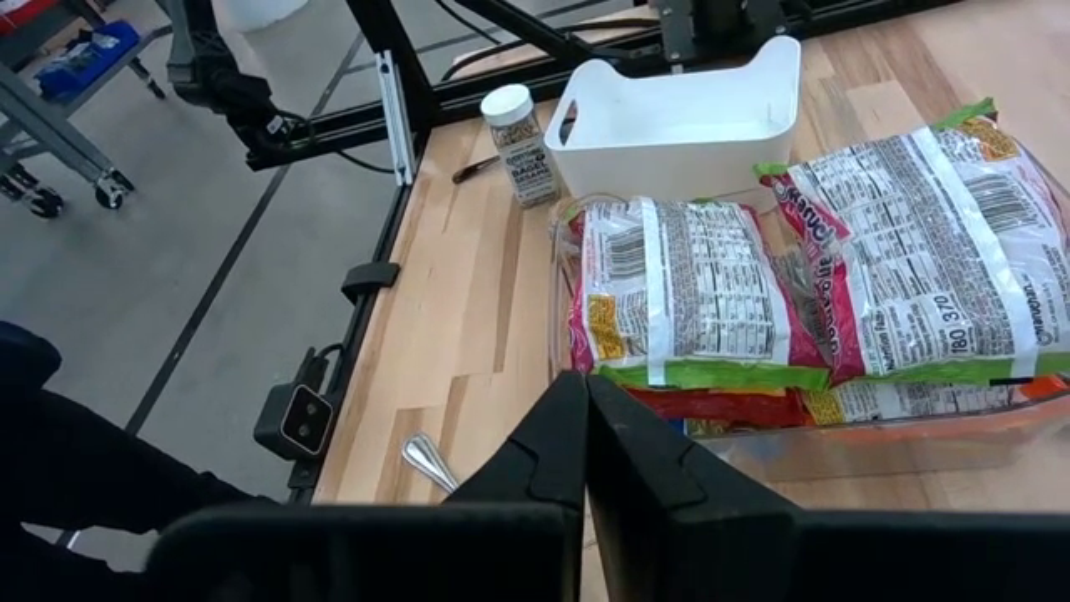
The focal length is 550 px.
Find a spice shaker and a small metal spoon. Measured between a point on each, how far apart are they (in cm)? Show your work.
Spice shaker: at (507, 107), depth ~ 45.5 cm
Small metal spoon: at (422, 454), depth ~ 39.8 cm
Gap in the image plane ~ 28.1 cm
Depth gap = 45.5 - 39.8 = 5.7 cm
Straight-line distance = sqrt(gap in the image plane**2 + depth gap**2) = sqrt(28.1**2 + 5.7**2) = 28.7 cm
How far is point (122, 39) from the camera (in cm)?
313.9
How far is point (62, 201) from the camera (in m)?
3.227
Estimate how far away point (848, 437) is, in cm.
26.7
